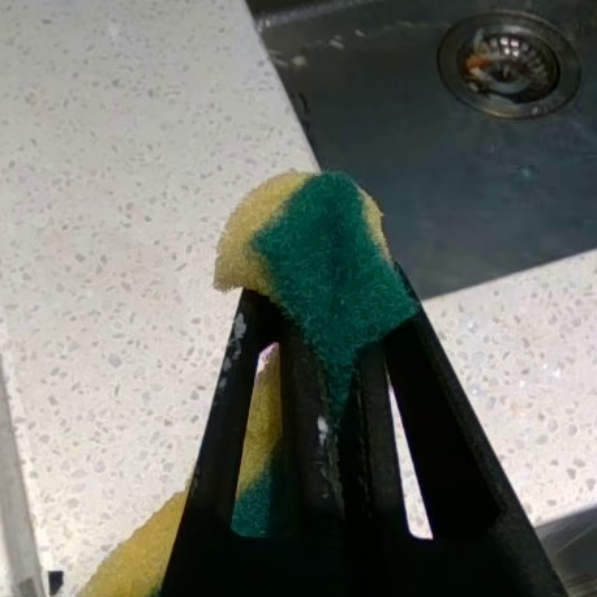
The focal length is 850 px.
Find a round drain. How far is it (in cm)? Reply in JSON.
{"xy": [505, 51], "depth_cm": 68.7}
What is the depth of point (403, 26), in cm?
70.0
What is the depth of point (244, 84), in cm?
41.2
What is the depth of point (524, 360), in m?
0.319
